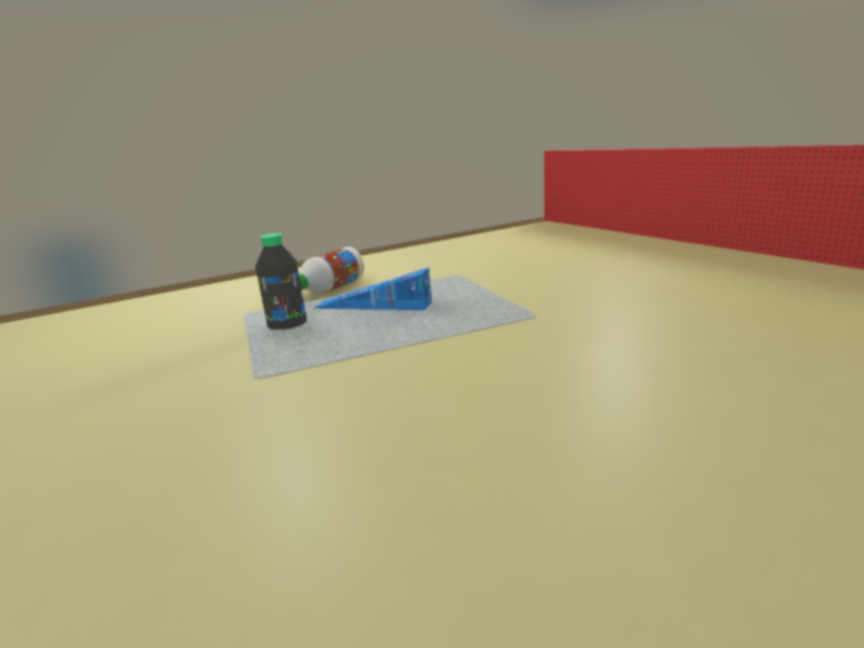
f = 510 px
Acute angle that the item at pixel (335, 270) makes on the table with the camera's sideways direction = 57 deg
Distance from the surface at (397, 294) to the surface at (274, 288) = 183 mm
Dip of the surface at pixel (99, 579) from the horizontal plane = 0 deg
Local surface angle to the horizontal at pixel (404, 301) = 90 deg
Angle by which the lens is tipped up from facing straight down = 70 deg
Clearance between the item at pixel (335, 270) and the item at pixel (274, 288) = 75 mm
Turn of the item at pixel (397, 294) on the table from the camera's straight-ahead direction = 73 deg
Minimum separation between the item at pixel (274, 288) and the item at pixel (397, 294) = 37 mm
